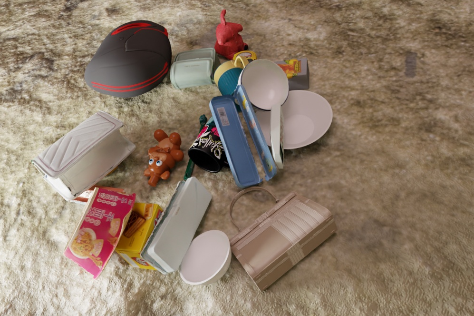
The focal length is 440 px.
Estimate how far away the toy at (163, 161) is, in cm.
99.3
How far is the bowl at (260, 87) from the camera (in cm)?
97.8
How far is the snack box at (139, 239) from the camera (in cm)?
85.4
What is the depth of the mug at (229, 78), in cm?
105.5
